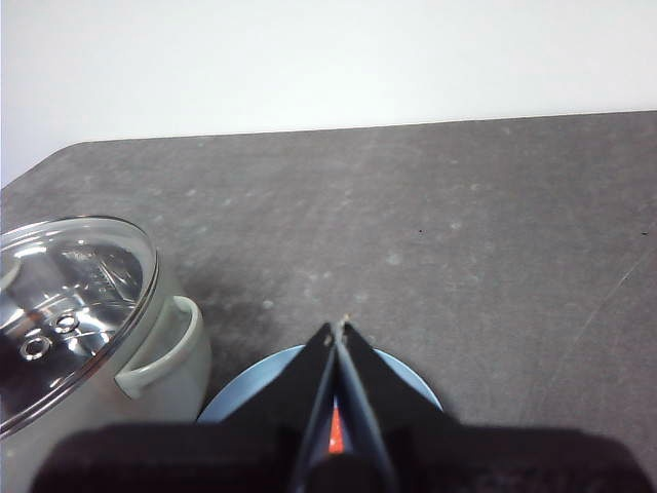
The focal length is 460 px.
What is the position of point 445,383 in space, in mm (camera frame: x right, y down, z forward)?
(89, 113, 380)

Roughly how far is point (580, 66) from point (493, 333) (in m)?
0.457

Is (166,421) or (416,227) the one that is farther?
(416,227)

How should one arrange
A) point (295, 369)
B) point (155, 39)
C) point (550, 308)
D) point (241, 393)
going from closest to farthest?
point (295, 369)
point (241, 393)
point (550, 308)
point (155, 39)

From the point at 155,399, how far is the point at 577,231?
0.431 meters

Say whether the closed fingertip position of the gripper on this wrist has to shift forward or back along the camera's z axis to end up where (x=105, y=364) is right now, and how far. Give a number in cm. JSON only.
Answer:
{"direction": "forward", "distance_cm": 15.0}

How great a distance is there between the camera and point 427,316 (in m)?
0.438

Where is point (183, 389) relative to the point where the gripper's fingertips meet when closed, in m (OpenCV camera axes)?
(-0.114, 0.081, 0.211)

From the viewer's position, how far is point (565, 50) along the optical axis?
2.117 ft

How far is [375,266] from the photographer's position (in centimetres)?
50.8

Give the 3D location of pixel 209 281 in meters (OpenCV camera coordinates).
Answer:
(-0.147, 0.043, 0.538)

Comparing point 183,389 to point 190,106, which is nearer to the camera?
point 183,389

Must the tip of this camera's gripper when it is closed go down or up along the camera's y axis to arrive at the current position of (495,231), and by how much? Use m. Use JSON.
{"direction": "up", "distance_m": 0.041}

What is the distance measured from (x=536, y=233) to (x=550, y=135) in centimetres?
22.7

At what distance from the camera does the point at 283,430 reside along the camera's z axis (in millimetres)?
61

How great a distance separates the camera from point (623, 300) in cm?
41.1

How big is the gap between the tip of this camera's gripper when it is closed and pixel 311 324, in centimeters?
33.0

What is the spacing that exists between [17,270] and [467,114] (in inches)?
24.94

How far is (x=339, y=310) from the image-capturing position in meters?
0.466

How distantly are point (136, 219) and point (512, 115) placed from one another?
0.592 metres

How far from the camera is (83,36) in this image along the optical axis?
2.723 feet

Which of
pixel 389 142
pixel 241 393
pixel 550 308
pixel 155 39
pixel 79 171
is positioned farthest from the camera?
pixel 79 171

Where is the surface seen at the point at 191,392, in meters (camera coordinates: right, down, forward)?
(-0.112, 0.114, 0.357)

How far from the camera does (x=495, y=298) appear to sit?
440 millimetres

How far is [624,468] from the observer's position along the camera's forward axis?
53 mm

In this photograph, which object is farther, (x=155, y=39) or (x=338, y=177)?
(x=155, y=39)

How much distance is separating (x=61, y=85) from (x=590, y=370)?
39.65 inches
